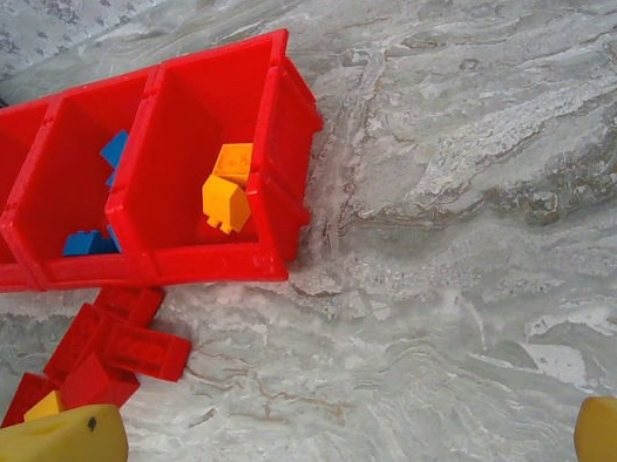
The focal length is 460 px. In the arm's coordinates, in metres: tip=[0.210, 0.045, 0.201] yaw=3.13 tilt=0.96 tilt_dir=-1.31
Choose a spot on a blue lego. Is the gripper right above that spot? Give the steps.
Blue lego: at (82, 243)
Spot straight below the gripper: (478, 455)
Gap right in the image ≈ -0.304 m
Gap up in the image ≈ 0.175 m
Image right, in the arm's axes = (cos(yaw), sin(yaw)) = (cos(3.13), sin(3.13)) = (-1.000, 0.012)
Image up, in the arm's axes = (-sin(yaw), cos(yaw)) = (-0.012, -1.000)
Move = gap right * image right + gap up * image up = -0.304 * (-1.000, 0.012) + 0.175 * (-0.012, -1.000) = (0.302, -0.179) m
Target = tip + move = (0.210, 0.045) + (0.302, -0.179) = (0.512, -0.134) m
Distance to move = sqrt(0.302^2 + (-0.179)^2) = 0.351 m
Lined up (within 0.02 m)? 0.351 >= 0.02, so no
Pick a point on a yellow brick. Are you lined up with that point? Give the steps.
Yellow brick: at (54, 399)
Spot straight below the gripper: (478, 455)
Gap right in the image ≈ -0.300 m
Gap up in the image ≈ 0.047 m
Image right, in the arm's axes = (cos(yaw), sin(yaw)) = (cos(3.13), sin(3.13)) = (-1.000, 0.012)
Image up, in the arm's axes = (-sin(yaw), cos(yaw)) = (-0.012, -1.000)
Move = gap right * image right + gap up * image up = -0.300 * (-1.000, 0.012) + 0.047 * (-0.012, -1.000) = (0.299, -0.051) m
Target = tip + move = (0.210, 0.045) + (0.299, -0.051) = (0.509, -0.006) m
Distance to move = sqrt(0.299^2 + (-0.051)^2) = 0.303 m
Lined up (within 0.02 m)? 0.303 >= 0.02, so no
